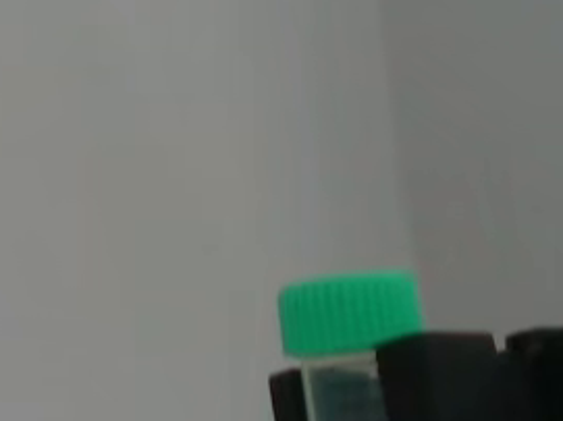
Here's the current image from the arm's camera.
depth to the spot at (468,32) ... 687 millimeters.
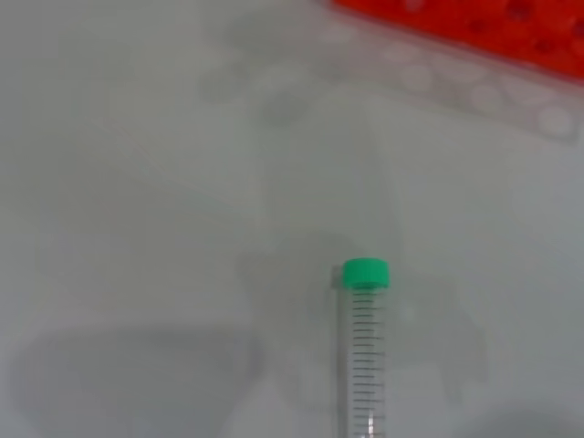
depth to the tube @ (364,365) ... 225 millimeters.
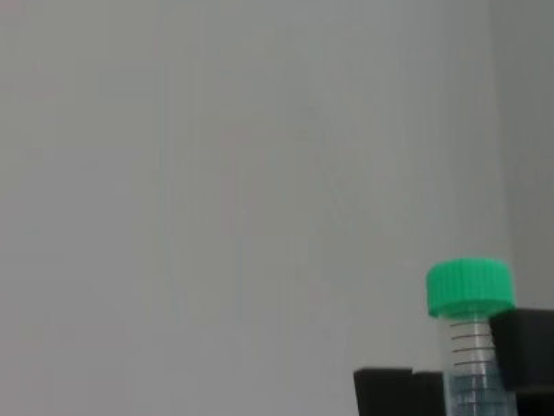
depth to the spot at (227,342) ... 438 millimeters.
